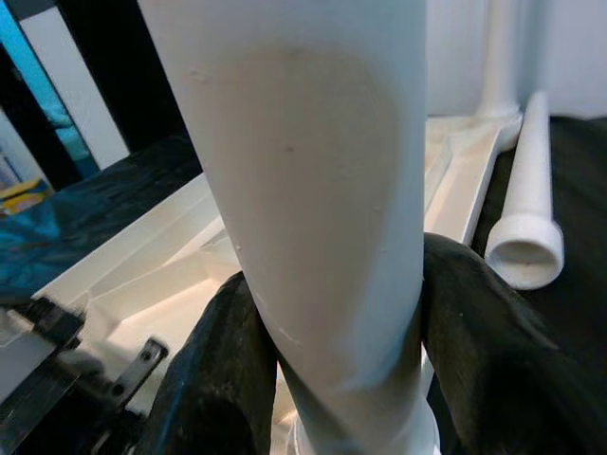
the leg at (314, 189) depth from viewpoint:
5.3cm
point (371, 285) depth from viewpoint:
6.0cm
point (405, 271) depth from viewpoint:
6.4cm
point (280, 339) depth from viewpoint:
6.9cm
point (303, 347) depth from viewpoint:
6.7cm
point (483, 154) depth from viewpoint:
44.0cm
